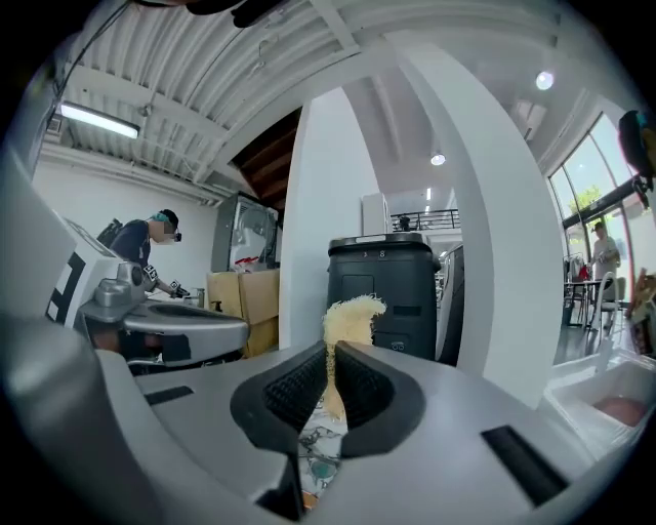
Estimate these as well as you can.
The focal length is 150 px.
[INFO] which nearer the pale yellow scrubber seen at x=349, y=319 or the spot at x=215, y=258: The pale yellow scrubber seen at x=349, y=319.
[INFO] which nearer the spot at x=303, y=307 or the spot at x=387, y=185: The spot at x=303, y=307.
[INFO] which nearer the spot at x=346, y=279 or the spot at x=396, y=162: The spot at x=346, y=279.
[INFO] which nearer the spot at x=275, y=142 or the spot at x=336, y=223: The spot at x=336, y=223.
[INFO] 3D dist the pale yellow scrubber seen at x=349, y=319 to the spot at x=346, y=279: 0.63 meters.
